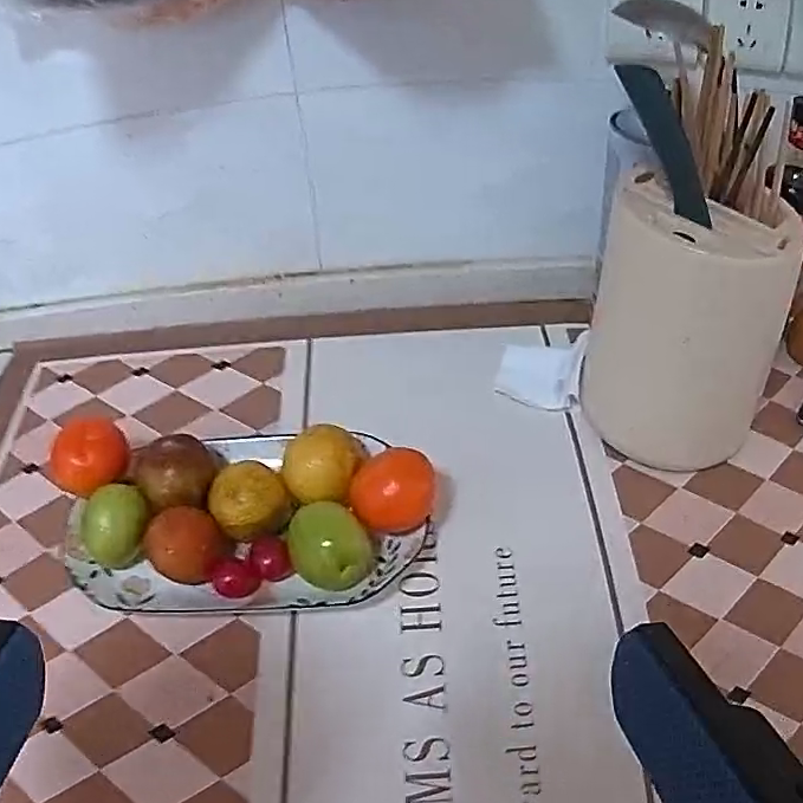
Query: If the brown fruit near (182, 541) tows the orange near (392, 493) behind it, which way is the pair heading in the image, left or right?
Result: left
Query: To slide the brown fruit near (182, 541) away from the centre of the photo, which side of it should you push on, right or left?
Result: right
